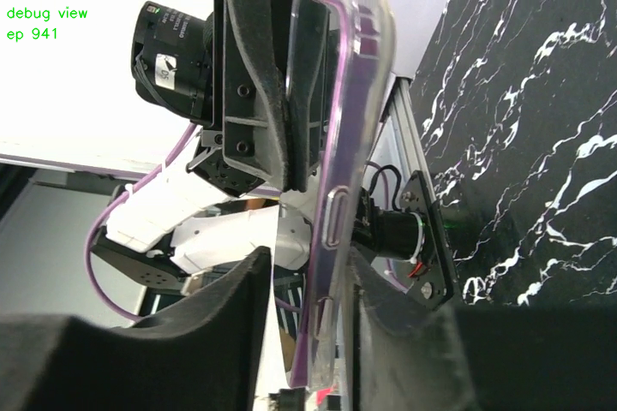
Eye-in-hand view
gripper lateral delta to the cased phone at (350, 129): 1.4 cm right.
